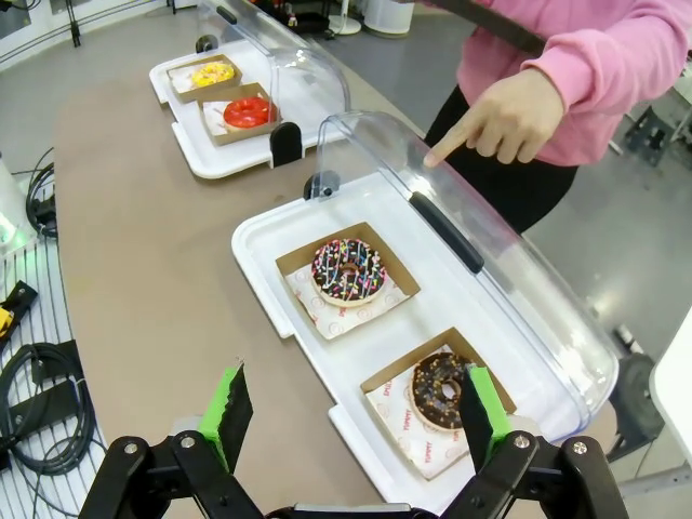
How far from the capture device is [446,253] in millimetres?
564

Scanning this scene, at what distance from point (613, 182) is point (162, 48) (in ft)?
11.247

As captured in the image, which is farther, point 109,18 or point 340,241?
point 109,18

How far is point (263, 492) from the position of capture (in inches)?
14.44

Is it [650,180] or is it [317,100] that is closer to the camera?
[317,100]

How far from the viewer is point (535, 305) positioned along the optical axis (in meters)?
0.313

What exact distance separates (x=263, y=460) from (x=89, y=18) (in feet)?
12.821

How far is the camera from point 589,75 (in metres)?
0.326

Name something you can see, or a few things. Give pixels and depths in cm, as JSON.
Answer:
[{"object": "plain chocolate donut", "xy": [440, 390], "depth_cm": 41.8}]

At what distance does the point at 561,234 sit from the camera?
6.321 ft

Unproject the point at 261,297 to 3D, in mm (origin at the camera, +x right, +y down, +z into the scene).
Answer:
(-104, 36, 469)

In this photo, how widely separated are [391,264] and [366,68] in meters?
2.526

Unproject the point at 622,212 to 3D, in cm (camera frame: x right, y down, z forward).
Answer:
(182.6, -37.2, 213.1)

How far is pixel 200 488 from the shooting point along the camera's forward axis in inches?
3.13

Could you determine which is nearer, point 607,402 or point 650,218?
point 607,402

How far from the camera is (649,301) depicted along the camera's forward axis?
176.7 cm

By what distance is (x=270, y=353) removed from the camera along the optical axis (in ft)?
1.501

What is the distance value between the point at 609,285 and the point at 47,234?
7.684 ft
